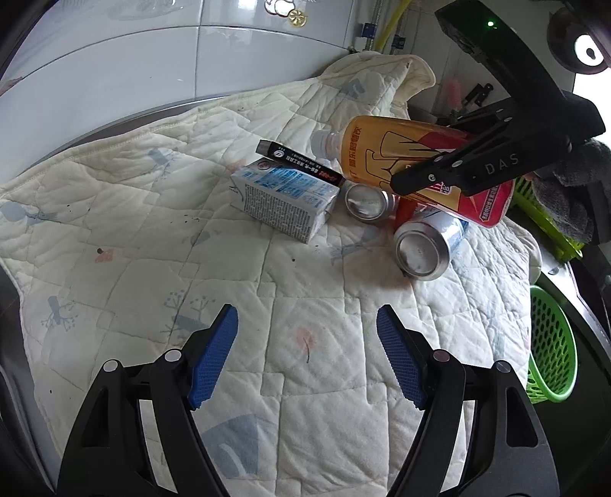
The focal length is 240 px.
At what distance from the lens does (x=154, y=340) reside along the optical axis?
142mm

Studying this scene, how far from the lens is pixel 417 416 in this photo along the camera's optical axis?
0.431 feet

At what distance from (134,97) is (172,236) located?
6.99 inches

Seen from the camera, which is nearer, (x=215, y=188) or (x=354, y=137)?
(x=354, y=137)

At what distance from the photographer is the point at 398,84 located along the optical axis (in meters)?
0.347

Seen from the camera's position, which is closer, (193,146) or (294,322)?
(294,322)

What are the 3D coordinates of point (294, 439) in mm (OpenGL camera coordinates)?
(-8, -124, -114)

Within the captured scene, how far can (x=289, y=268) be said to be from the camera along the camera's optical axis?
0.711ft

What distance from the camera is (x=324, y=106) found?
0.363 meters

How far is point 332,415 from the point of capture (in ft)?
0.428

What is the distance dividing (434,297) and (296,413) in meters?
0.177

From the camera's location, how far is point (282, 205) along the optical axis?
8.96 inches

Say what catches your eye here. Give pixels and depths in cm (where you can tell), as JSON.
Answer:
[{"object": "slim black cardboard box", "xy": [300, 163], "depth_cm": 26.6}, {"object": "cream quilted blanket", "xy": [153, 237], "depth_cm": 21.1}, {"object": "green plastic mesh basket", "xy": [550, 344]}]

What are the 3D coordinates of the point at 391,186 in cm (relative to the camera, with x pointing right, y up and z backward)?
(6.5, 4.7, -17.1)

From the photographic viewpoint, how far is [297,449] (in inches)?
4.31

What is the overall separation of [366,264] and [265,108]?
26.4 centimetres

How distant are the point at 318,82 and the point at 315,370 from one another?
0.440 meters
